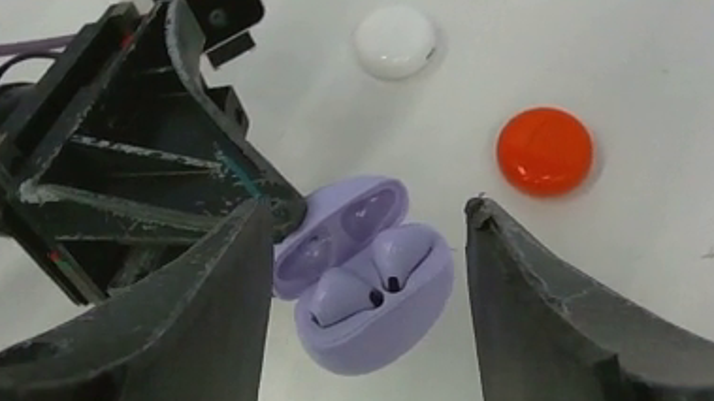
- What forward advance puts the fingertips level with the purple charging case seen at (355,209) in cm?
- About 2.9 cm.
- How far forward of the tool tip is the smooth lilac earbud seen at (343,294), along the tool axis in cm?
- About 0.7 cm.
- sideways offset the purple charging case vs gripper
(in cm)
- Left 0.5 cm.
